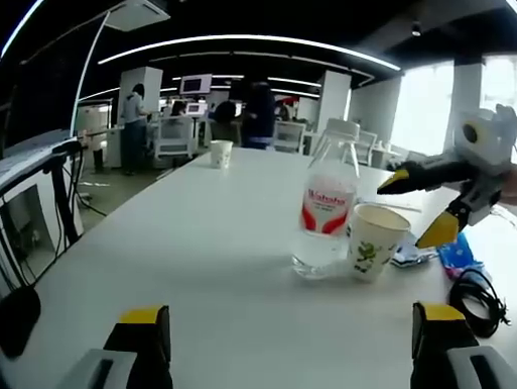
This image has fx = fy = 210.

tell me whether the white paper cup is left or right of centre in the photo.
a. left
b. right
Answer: b
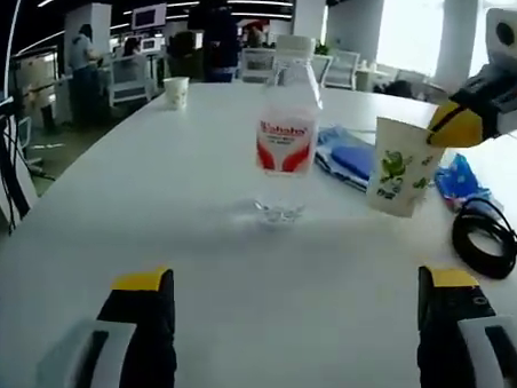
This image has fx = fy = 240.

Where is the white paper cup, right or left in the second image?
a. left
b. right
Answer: a
